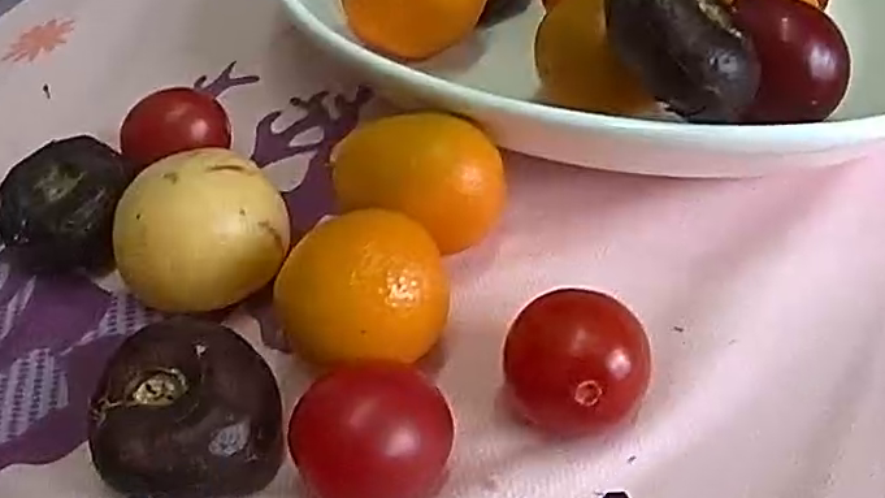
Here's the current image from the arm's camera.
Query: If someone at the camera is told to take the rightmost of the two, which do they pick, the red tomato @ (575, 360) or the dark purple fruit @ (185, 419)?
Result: the red tomato
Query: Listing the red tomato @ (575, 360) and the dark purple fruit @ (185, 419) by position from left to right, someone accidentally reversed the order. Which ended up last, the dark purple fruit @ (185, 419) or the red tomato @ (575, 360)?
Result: the dark purple fruit
